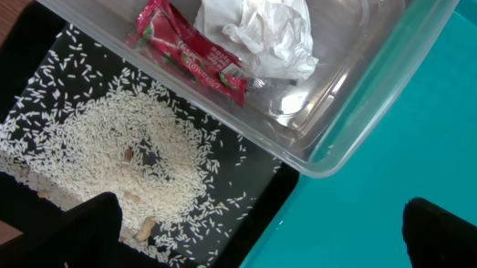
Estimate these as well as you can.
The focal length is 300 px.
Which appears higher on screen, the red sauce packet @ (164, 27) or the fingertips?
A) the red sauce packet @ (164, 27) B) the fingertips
A
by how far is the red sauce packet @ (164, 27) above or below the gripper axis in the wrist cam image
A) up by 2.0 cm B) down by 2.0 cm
A
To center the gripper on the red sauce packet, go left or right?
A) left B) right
A
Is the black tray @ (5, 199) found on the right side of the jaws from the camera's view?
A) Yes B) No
B
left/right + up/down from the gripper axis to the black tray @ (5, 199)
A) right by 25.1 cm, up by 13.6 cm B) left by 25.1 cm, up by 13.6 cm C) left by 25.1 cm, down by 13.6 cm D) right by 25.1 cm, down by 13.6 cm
C
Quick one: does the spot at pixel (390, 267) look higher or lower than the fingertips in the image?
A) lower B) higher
A
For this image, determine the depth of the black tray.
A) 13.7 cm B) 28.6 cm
B
